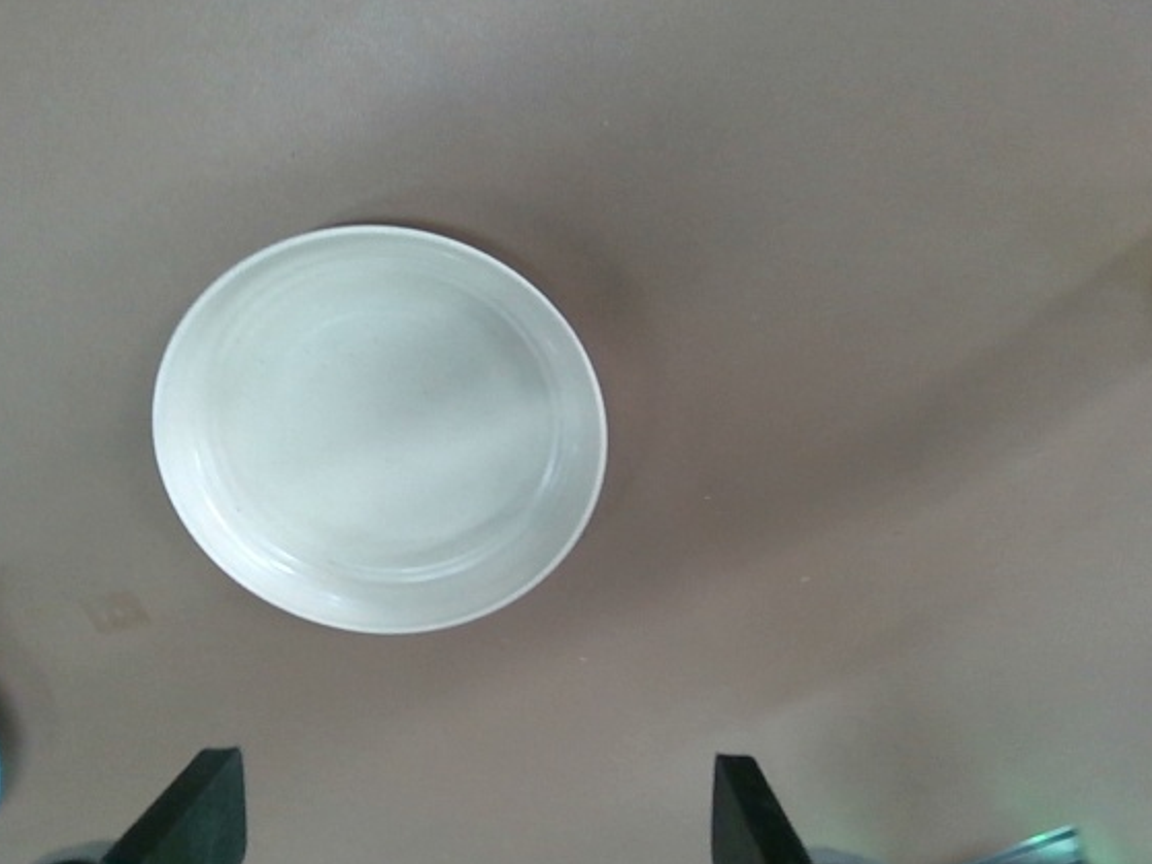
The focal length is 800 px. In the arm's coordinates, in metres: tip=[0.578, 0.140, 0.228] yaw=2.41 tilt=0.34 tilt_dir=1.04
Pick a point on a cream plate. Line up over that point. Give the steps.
Cream plate: at (382, 425)
Where the gripper would land: (474, 397)
Error right in the picture ≈ -0.042 m
Error up in the picture ≈ -0.013 m
Picture right, in the arm's axes = (cos(yaw), sin(yaw)) = (cos(2.41), sin(2.41)) = (-0.744, 0.668)
Picture up, in the arm's axes = (-sin(yaw), cos(yaw)) = (-0.668, -0.744)
Move = error right × picture right + error up × picture up = -0.042 × (-0.744, 0.668) + (-0.013) × (-0.668, -0.744) = (0.040, -0.018) m
Target = tip + move = (0.578, 0.140) + (0.040, -0.018) = (0.618, 0.122) m
Distance to move = √(0.040² + (-0.018)²) = 0.044 m
Already lined up (within 0.02 m)? 0.044 ≥ 0.02, so no
